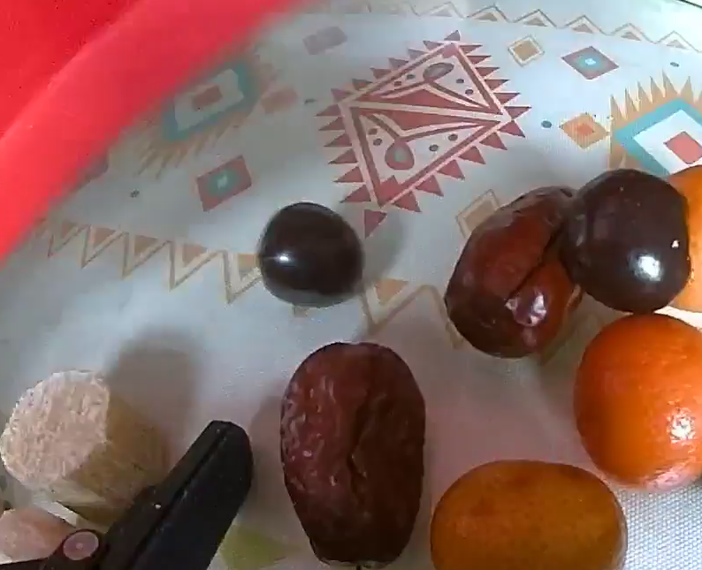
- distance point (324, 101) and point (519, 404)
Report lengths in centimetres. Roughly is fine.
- About 13 cm
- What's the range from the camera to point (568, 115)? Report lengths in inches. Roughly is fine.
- About 7 in
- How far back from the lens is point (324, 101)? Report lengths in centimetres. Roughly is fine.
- About 19 cm
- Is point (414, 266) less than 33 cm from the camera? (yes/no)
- Yes
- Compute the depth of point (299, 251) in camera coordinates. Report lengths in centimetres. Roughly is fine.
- About 12 cm
